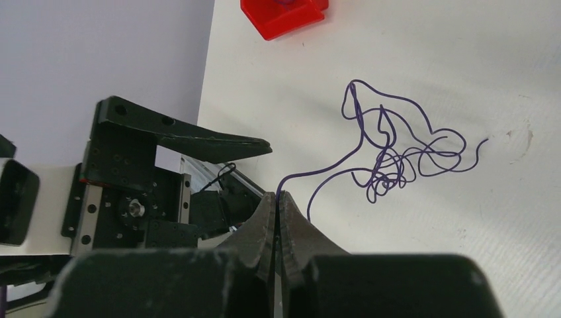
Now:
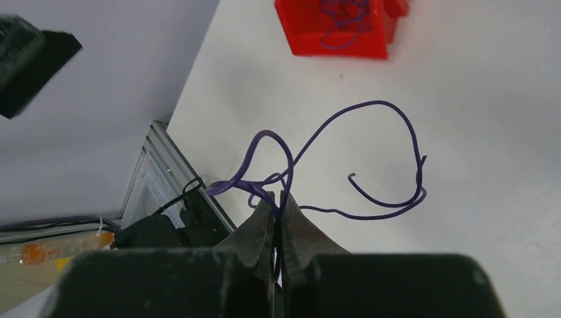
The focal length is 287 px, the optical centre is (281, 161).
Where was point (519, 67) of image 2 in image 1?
out of view
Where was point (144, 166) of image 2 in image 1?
[185, 172]
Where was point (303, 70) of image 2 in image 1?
[278, 50]
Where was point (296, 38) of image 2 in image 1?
[263, 27]
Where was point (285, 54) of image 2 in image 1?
[263, 44]
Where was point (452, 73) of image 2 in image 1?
[371, 11]
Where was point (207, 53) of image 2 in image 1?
[211, 66]
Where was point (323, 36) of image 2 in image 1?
[279, 18]
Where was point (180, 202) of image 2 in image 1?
[216, 183]
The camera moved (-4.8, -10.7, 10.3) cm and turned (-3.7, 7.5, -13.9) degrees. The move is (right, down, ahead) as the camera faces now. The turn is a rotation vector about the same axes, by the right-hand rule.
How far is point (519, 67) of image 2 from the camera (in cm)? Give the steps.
In image 1: out of view, so can't triangulate
Estimated depth: about 24.0 cm
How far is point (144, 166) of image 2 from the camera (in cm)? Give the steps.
In image 1: (185, 172)
Lens distortion: small
Without the rotation = (185, 172) rotated by (3.7, -7.5, 13.9) degrees = (144, 124)
Disparity in y = 124 - 166 = -42 px
Pixels from centre = 124 - 161 = -37 px
Depth = (focal length * move down - pixels from centre * move ahead) / disparity = (287 * (-10.7) - (-37) * 10.3) / (-42) = (-3070.9 - (-381.1)) / (-42) = -2689.8 / (-42) = 64.0 cm
